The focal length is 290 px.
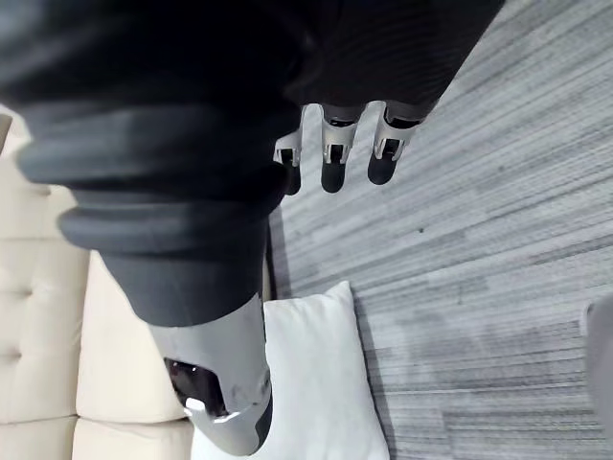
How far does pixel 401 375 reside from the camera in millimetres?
611

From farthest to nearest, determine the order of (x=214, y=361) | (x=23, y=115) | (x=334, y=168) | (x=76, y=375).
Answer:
(x=76, y=375) → (x=334, y=168) → (x=214, y=361) → (x=23, y=115)

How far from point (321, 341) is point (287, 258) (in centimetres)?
34.5

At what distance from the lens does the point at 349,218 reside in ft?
2.546

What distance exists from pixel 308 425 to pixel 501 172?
60.0cm

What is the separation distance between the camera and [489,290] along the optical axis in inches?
21.06

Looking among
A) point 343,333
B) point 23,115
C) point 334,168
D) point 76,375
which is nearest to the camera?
point 23,115

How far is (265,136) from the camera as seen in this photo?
0.052 metres

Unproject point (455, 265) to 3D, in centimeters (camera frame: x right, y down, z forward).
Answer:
(31.5, 5.1, 58.2)

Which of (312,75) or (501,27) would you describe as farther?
(501,27)

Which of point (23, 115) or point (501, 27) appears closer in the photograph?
point (23, 115)

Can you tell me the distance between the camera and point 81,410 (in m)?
0.844

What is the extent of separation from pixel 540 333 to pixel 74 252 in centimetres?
132.9

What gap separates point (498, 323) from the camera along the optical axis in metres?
0.518

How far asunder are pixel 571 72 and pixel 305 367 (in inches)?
28.82

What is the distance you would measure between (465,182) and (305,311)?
43.3 centimetres

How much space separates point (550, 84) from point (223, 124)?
72.4 centimetres

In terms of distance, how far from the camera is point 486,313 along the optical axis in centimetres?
53.4

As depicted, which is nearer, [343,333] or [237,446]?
[237,446]

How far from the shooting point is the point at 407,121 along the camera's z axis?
12.2 cm

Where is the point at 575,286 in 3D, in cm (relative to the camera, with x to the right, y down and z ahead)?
(44.2, 7.3, 45.7)

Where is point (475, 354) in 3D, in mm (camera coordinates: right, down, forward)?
(326, 210, 533)

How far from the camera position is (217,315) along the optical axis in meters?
0.061
